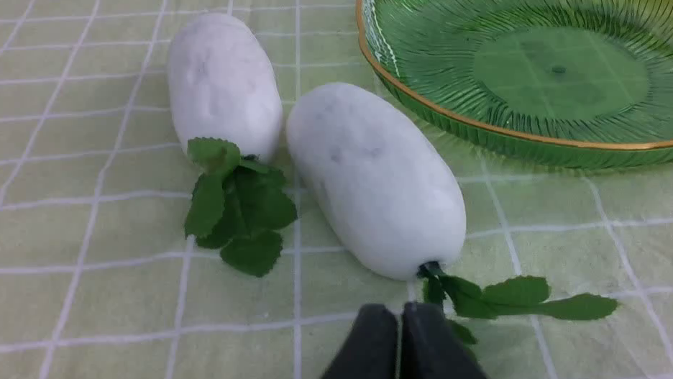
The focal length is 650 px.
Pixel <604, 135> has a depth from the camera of 33.7 centimetres.
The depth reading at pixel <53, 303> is 27.7 centimetres.
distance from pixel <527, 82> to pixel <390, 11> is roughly 9.8 centimetres
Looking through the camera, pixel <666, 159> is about 29.0 centimetres away.
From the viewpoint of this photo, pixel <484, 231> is 29.2 centimetres away.
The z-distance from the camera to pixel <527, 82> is 38.2 centimetres.
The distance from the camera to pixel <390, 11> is 40.9 centimetres.
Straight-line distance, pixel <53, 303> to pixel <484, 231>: 18.6 centimetres.
